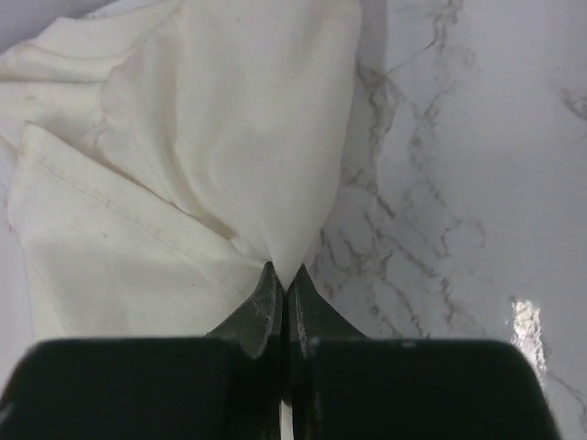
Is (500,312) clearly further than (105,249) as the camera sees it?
No

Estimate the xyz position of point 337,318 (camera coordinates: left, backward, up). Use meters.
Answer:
(-0.011, -0.089, -0.024)

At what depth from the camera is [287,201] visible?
0.146 m

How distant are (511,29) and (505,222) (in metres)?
0.068

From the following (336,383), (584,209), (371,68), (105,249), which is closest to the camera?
(336,383)

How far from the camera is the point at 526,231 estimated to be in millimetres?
126

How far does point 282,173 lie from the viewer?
5.86 inches

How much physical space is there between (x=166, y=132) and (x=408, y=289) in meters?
0.131

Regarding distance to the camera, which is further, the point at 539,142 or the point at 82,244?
the point at 82,244

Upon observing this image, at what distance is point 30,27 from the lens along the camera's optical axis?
0.214 meters

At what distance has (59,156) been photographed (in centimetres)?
20.4

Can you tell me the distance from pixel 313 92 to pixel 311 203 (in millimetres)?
44

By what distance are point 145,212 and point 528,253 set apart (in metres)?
0.168

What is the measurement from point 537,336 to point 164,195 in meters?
0.167

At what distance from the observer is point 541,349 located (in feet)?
0.410

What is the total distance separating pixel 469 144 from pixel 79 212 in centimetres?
19.7

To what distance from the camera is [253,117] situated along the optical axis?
0.157 meters

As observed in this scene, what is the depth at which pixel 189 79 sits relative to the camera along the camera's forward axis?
169 mm

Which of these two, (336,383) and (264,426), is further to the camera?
(264,426)

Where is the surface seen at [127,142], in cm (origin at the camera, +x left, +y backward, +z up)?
(8.5, -18.4, 4.0)

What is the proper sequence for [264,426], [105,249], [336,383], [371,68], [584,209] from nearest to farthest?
[336,383], [264,426], [584,209], [371,68], [105,249]

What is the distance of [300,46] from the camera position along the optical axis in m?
0.147

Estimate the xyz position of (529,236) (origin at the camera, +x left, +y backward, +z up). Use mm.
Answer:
(-82, -126, -6)
